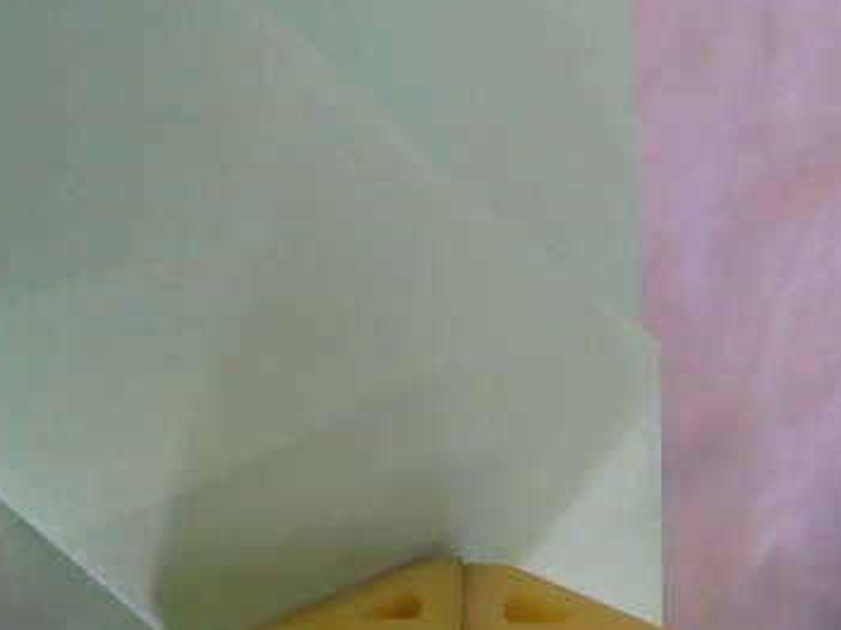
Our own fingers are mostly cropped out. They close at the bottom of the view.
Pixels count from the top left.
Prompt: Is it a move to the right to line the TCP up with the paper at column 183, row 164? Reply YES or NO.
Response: NO

